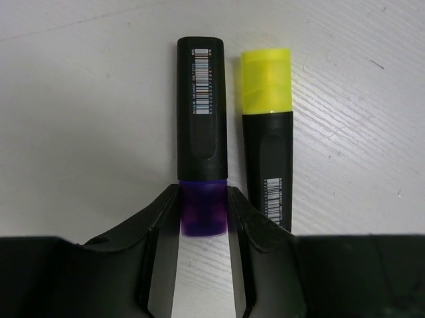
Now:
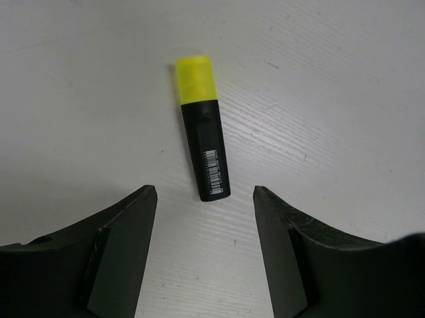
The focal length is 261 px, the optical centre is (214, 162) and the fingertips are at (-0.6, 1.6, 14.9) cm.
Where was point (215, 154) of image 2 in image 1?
[279, 184]
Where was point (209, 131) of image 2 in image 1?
[275, 153]
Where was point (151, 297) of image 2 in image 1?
out of view
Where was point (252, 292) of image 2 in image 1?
out of view
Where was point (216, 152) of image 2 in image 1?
[281, 181]
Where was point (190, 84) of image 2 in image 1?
[258, 88]
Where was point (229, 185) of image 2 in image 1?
[291, 221]
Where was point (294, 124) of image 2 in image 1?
[391, 149]
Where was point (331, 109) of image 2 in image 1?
out of view
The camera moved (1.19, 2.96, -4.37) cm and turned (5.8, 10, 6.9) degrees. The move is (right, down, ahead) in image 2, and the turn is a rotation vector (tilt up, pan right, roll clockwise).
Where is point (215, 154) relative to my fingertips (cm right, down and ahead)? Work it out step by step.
Match in image 1: (279, 184)
Lens distortion: small
With the camera's turn undone = (279, 184) rotated by (-5.8, -10, -6.9) degrees = (236, 205)
Shift in y = 205 − 154 = 51 px
Pixels from centre = 205 − 162 = 43 px
Depth = (focal length × move down − pixels from centre × move ahead) ÷ shift = (261 × 2.96 − 43 × (-4.37)) ÷ 51 = (772.56 − (-187.91)) ÷ 51 = 960.47 ÷ 51 = 18.8 cm
Right of the camera = (x − centre x) × depth ÷ focal length = (215 − 214) × 18.8 ÷ 261 = 0.1 cm
Down from the camera = (y − centre y) × depth ÷ focal length = (154 − 162) × 18.8 ÷ 261 = -0.6 cm
From the fingertips = (right, down, depth) − fingertips = (0.1, -0.6, 18.8) − (-0.6, 1.6, 14.9) = (0.7, -2.2, 3.9) cm
Between the fingers? no
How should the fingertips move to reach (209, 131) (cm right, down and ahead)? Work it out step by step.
Match in image 1: (275, 153)
Lens distortion: small
With the camera's turn undone = (275, 153) rotated by (-5.8, -10, -6.9) degrees = (229, 175)
Shift in y = 175 − 131 = 44 px
Pixels from centre = 175 − 162 = 13 px
Depth = (focal length × move down − pixels from centre × move ahead) ÷ shift = (261 × 2.96 − 13 × (-4.37)) ÷ 44 = (772.56 − (-56.81)) ÷ 44 = 829.37 ÷ 44 = 18.8 cm
Right of the camera = (x − centre x) × depth ÷ focal length = (209 − 214) × 18.8 ÷ 261 = -0.4 cm
Down from the camera = (y − centre y) × depth ÷ focal length = (131 − 162) × 18.8 ÷ 261 = -2.2 cm
From the fingertips = (right, down, depth) − fingertips = (-0.4, -2.2, 18.8) − (-0.6, 1.6, 14.9) = (0.2, -3.8, 3.9) cm
Between the fingers? no
